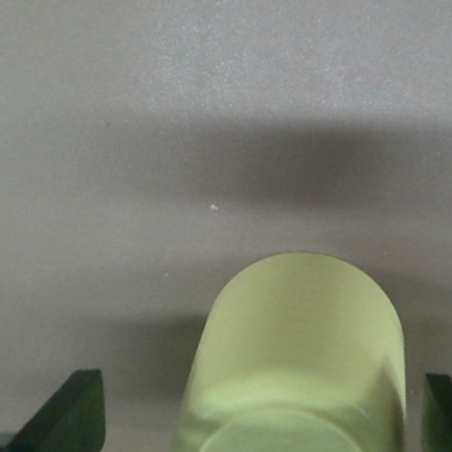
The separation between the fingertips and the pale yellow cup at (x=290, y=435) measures 4.6 centimetres.
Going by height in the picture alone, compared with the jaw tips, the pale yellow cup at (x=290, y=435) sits lower.
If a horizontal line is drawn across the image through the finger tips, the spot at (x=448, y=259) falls above it.
